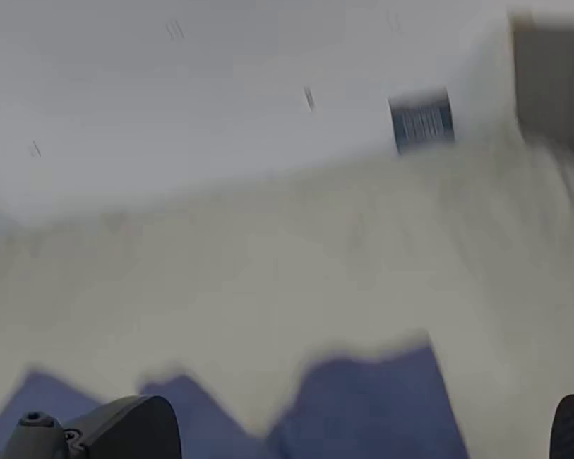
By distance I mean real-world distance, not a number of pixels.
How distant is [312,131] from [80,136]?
0.768 metres

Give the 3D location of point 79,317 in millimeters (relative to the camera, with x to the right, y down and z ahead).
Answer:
(-401, 166, 702)

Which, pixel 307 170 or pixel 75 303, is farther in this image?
pixel 307 170

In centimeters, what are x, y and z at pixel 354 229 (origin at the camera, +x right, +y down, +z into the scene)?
(12.4, 0.0, 72.7)

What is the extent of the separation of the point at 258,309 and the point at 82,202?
101.6 cm

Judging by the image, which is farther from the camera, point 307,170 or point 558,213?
point 307,170

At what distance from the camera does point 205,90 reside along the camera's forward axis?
111.2 centimetres

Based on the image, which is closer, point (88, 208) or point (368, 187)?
point (368, 187)

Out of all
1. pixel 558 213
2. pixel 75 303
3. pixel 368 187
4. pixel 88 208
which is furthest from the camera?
pixel 88 208

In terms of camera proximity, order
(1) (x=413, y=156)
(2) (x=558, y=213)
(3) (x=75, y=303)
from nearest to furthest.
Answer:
(2) (x=558, y=213)
(3) (x=75, y=303)
(1) (x=413, y=156)

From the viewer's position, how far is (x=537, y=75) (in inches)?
29.99

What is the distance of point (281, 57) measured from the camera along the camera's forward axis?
1051 millimetres

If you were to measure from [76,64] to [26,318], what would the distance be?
785 mm

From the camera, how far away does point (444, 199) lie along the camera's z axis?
2.371 feet

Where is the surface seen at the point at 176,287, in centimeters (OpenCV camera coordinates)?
(-20.4, 10.5, 71.7)

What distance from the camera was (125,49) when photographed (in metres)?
1.075

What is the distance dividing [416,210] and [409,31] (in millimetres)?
579

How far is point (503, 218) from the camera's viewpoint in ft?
1.976

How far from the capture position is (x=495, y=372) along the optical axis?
0.368 meters

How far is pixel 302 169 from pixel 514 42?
0.711 metres

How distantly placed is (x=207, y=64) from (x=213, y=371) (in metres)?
0.875

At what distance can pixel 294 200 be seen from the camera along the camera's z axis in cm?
94.1

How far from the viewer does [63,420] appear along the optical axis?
471mm
